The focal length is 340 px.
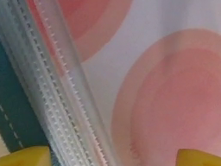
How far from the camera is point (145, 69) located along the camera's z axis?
99 mm

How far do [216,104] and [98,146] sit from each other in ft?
0.141

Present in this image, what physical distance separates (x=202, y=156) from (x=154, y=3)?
0.142ft

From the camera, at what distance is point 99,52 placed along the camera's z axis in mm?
92

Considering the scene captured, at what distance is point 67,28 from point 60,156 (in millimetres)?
35

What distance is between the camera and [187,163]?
0.085 m

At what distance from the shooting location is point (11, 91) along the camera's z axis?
0.089 meters

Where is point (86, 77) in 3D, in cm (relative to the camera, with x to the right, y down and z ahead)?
(-0.6, -0.2, 9.1)

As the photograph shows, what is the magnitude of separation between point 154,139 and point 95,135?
2.0cm

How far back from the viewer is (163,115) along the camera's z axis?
0.105 meters

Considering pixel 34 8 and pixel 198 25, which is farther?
pixel 198 25

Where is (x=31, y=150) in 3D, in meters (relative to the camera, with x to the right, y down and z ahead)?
(-0.020, 0.017, 0.089)

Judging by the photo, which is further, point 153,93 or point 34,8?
point 153,93

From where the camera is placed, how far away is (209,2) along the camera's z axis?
0.104 metres

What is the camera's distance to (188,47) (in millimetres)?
104

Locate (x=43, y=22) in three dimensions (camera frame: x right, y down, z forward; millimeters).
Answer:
(-17, -15, 83)

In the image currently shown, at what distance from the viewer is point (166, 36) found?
10.0 cm

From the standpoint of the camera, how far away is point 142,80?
10.0 cm

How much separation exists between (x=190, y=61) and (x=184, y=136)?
0.024 m

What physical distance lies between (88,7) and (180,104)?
1.70 inches
